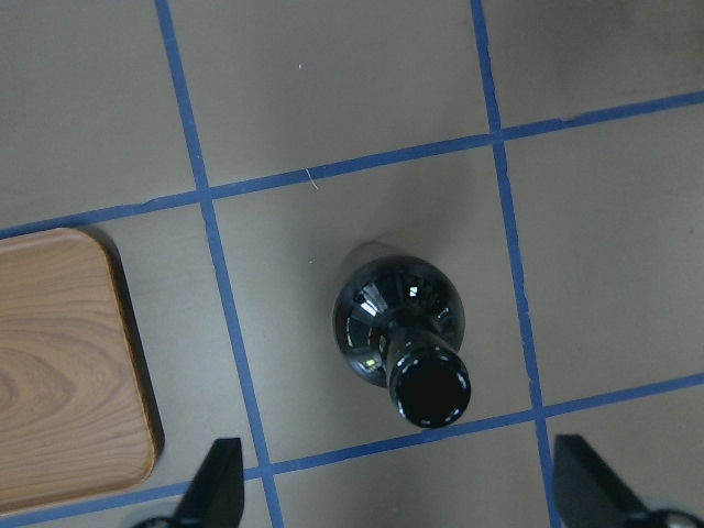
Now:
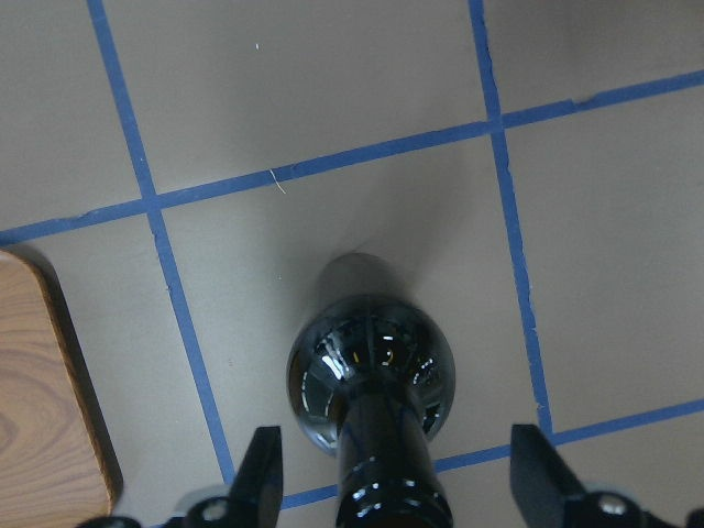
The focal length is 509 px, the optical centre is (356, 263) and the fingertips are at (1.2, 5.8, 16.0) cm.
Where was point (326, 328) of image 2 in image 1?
[362, 282]
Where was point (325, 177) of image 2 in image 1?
[352, 177]
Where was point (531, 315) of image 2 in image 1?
[525, 300]
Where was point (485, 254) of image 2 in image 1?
[486, 246]
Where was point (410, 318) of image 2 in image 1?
[431, 275]
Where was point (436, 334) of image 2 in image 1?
[451, 291]
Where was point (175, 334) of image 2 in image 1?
[218, 309]
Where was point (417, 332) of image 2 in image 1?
[437, 286]
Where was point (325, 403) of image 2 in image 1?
[366, 336]
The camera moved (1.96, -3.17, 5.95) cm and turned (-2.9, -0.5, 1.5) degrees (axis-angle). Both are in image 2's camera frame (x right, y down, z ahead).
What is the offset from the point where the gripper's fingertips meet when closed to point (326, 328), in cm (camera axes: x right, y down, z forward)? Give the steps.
Same point in image 1: (362, 282)
Lens distortion: small
Without the rotation = (362, 282) rotated by (2.9, 0.5, -1.5) degrees = (367, 256)
Shift in y = 256 - 328 = -72 px
Pixels from centre = 256 - 263 = -7 px
Depth = (focal length * move down - pixels from centre * move ahead) / shift = (509 * (-3.17) - (-7) * 5.95) / (-72) = (-1613.53 - (-41.65)) / (-72) = -1571.88 / (-72) = 21.8 cm
Right of the camera = (x - centre x) * depth / focal length = (326 - 356) * 21.8 / 509 = -1.3 cm
Down from the camera = (y - centre y) * depth / focal length = (328 - 263) * 21.8 / 509 = 2.8 cm
From the fingertips = (right, down, depth) - fingertips = (-1.3, 2.8, 21.8) - (1.2, 5.8, 16.0) = (-2.5, -3.0, 5.8) cm
Between the fingers? no
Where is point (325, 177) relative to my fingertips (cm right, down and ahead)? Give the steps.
Same point in image 1: (352, 177)
Lens distortion: small
Without the rotation = (352, 177) rotated by (2.9, 0.5, -1.5) degrees = (354, 150)
Shift in x = 354 - 325 = 29 px
Pixels from centre = 354 - 356 = -2 px
Depth = (focal length * move right - pixels from centre * move ahead) / shift = (509 * 1.96 - (-2) * 5.95) / 29 = (997.64 - (-11.9)) / 29 = 1009.54 / 29 = 34.8 cm
Right of the camera = (x - centre x) * depth / focal length = (325 - 356) * 34.8 / 509 = -2.1 cm
Down from the camera = (y - centre y) * depth / focal length = (177 - 263) * 34.8 / 509 = -5.9 cm
From the fingertips = (right, down, depth) - fingertips = (-2.1, -5.9, 34.8) - (1.2, 5.8, 16.0) = (-3.3, -11.7, 18.8) cm
Between the fingers? no
